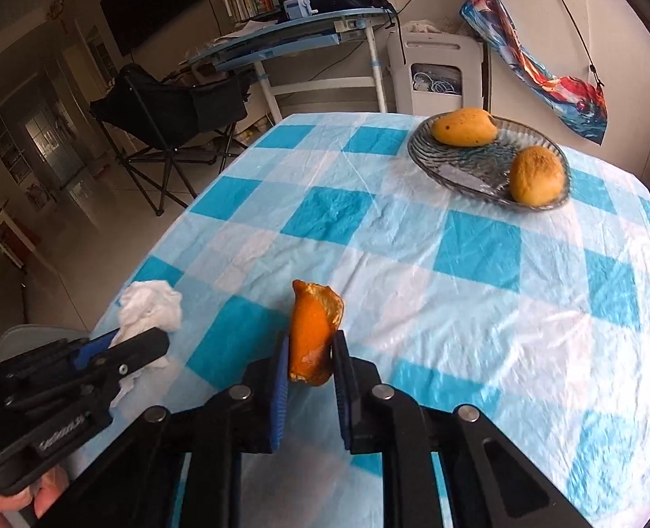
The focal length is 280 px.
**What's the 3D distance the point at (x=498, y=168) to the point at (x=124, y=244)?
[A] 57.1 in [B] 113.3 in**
A

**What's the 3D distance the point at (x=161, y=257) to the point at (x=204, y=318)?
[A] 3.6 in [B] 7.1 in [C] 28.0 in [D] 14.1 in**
A

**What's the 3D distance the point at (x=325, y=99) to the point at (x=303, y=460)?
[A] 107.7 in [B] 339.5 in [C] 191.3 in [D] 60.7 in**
D

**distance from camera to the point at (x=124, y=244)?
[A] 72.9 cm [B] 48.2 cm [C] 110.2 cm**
C

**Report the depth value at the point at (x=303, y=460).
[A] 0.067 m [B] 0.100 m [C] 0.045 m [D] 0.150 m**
B

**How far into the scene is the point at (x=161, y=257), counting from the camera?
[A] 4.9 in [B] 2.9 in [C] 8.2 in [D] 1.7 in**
C

